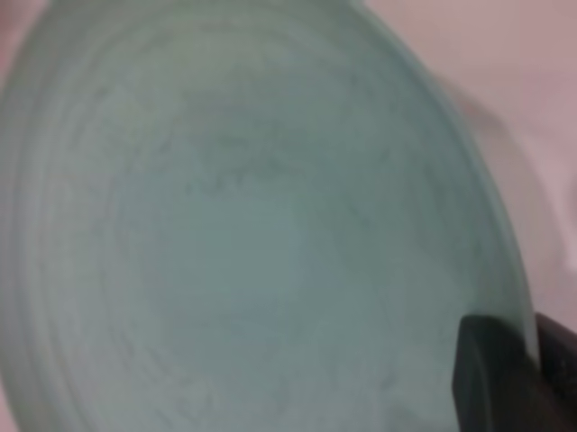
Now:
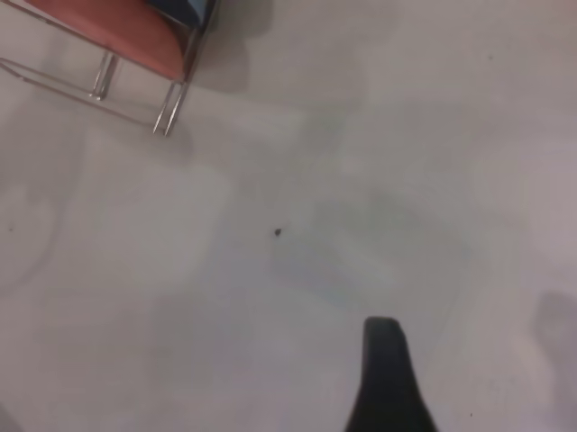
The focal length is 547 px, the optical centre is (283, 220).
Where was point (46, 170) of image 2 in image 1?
out of view
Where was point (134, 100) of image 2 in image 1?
out of view
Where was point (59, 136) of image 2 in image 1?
out of view
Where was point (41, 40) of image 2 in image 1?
out of view
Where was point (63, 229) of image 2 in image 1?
out of view
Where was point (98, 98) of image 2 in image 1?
out of view
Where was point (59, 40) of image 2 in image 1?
out of view
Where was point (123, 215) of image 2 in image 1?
out of view
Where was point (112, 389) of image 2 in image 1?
out of view
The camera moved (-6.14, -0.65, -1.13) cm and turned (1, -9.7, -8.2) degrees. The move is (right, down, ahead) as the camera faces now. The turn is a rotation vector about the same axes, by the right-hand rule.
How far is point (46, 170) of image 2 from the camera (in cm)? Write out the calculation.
Same point in image 1: out of view, so can't triangulate
Estimated depth ≈ 46.9 cm
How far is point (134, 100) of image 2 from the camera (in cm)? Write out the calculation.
Same point in image 1: out of view, so can't triangulate
Estimated depth ≈ 42.1 cm
